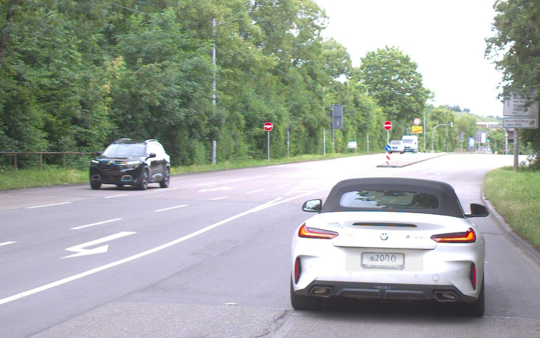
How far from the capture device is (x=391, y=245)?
10683 millimetres

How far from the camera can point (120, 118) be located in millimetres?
52712

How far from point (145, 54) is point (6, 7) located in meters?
21.5

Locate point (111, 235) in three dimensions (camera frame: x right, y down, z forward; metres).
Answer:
(-2.77, 1.16, 21.48)

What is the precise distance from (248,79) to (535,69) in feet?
88.3

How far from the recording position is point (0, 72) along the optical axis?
41.0 metres

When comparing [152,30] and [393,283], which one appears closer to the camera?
[393,283]

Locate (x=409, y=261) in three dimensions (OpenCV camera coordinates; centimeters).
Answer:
(122, 81, 1073)

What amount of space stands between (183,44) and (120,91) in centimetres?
563

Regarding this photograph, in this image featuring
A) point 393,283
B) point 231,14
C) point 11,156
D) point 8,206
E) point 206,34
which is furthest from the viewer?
point 231,14

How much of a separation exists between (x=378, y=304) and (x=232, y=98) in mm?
60678

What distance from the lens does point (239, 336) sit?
10401 millimetres

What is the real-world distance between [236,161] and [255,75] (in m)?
7.53

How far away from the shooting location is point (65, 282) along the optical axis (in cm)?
1411

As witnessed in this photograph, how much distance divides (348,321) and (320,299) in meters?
0.56

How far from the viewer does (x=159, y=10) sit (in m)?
62.3

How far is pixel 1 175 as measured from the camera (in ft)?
126

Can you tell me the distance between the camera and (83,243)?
1974cm

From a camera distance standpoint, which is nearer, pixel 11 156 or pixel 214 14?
pixel 11 156

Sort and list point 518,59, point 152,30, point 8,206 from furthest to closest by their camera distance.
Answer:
1. point 518,59
2. point 152,30
3. point 8,206

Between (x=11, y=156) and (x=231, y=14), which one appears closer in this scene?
(x=11, y=156)

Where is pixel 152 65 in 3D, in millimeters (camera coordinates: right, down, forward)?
(-5462, -4773, 56957)

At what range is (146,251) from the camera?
18.8 meters
